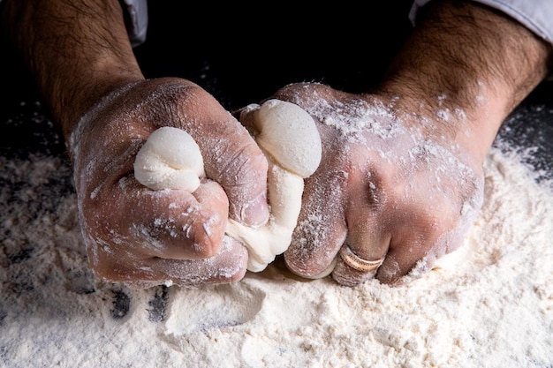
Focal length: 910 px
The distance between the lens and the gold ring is 19 inches.
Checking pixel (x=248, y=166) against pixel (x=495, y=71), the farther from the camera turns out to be pixel (x=495, y=71).
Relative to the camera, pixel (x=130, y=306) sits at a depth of 19 inches.
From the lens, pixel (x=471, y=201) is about 19 inches away.
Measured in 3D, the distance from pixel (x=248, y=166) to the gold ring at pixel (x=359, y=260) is 4 inches.
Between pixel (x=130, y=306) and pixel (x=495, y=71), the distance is 10 inches.
